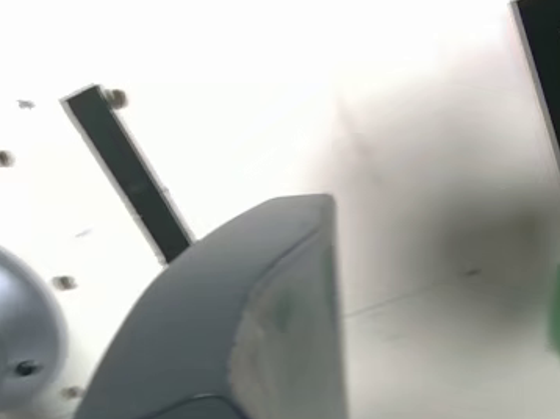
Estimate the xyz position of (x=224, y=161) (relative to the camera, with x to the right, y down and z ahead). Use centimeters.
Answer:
(-2.5, -2.1, 28.1)

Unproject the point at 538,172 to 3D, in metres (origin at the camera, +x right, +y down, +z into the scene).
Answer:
(0.117, -0.017, 0.269)

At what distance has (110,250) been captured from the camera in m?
0.304

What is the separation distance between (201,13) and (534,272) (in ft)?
0.632

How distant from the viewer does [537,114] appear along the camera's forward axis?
260 millimetres

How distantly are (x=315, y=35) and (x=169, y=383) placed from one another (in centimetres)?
20.6

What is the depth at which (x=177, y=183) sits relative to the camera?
28.7 cm

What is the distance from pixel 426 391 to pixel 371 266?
3.23 inches

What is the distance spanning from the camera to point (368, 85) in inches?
10.35

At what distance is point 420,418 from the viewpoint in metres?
0.325

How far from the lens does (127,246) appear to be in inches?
11.89

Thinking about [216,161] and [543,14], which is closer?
[543,14]

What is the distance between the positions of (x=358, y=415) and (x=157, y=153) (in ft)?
0.575

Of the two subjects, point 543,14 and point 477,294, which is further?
point 477,294

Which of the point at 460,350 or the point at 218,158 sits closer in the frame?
the point at 218,158

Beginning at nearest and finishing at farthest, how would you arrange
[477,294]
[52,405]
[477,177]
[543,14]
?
[543,14], [477,177], [477,294], [52,405]

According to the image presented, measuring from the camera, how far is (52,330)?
1.038ft

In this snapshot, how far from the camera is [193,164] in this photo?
0.284 meters

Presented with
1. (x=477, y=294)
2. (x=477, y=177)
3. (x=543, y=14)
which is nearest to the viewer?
(x=543, y=14)

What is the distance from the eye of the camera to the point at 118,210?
29.5 centimetres

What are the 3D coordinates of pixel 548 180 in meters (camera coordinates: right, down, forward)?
(0.122, -0.013, 0.270)

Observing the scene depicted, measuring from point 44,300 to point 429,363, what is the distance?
20.0 centimetres

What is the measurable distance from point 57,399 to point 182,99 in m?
0.186
